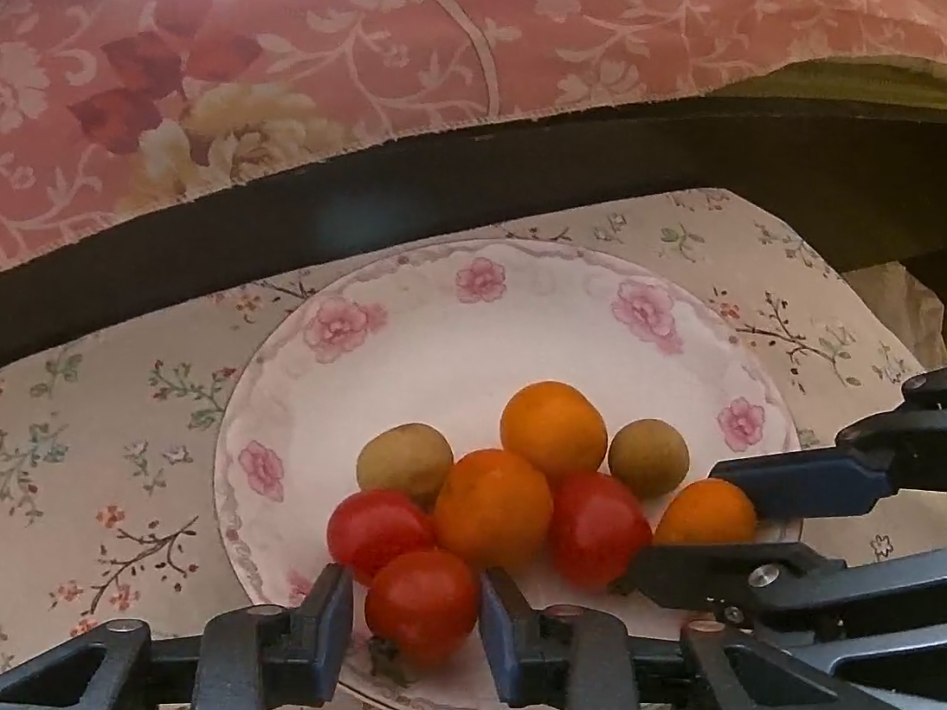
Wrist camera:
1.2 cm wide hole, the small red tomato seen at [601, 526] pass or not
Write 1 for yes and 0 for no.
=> 0
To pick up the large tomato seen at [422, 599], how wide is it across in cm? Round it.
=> 3
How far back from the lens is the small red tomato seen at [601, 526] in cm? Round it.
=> 17
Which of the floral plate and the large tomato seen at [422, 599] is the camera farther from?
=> floral plate
